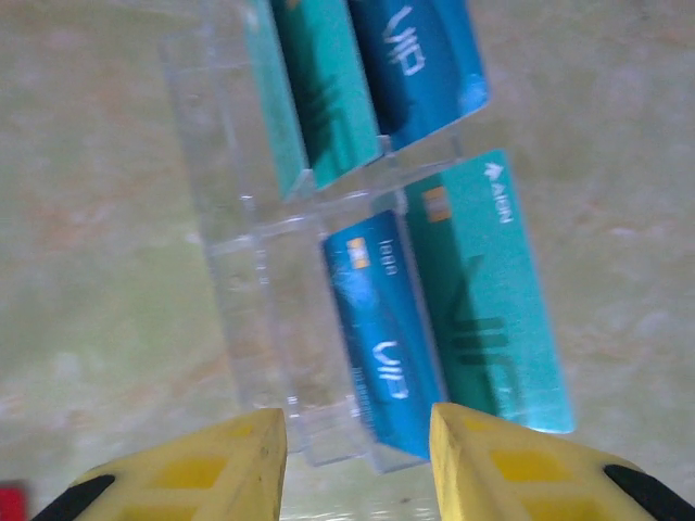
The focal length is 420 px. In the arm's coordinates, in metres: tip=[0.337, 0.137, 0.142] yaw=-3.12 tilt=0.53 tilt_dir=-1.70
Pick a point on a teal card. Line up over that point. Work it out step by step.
Teal card: at (481, 288)
Spot straight below the gripper: (336, 353)
Gap right in the picture: about 0.044 m
Gap up in the picture: about 0.030 m
Picture right, in the arm's axes = (cos(yaw), sin(yaw)) = (cos(-3.12), sin(-3.12)) = (-1.000, -0.022)
Picture up, in the arm's axes = (-sin(yaw), cos(yaw)) = (0.022, -1.000)
Move = gap right * picture right + gap up * picture up = 0.044 * (-1.000, -0.022) + 0.030 * (0.022, -1.000) = (-0.043, -0.031) m
Goal = tip + move = (0.337, 0.137) + (-0.043, -0.031) = (0.294, 0.106) m
Distance to move = sqrt((-0.043)^2 + (-0.031)^2) = 0.053 m
Lined up to begin with (within 0.02 m)? 0.053 >= 0.02, so no
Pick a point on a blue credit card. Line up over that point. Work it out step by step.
Blue credit card: at (396, 379)
Spot straight below the gripper: (336, 353)
Gap right in the picture: about 0.019 m
Gap up in the picture: about 0.000 m
Picture right, in the arm's axes = (cos(yaw), sin(yaw)) = (cos(-3.12), sin(-3.12)) = (-1.000, -0.022)
Picture up, in the arm's axes = (-sin(yaw), cos(yaw)) = (0.022, -1.000)
Move = gap right * picture right + gap up * picture up = 0.019 * (-1.000, -0.022) + 0.000 * (0.022, -1.000) = (-0.019, 0.000) m
Goal = tip + move = (0.337, 0.137) + (-0.019, 0.000) = (0.318, 0.137) m
Distance to move = sqrt((-0.019)^2 + 0.000^2) = 0.019 m
Lined up to begin with (within 0.02 m)? 0.019 < 0.02, so yes
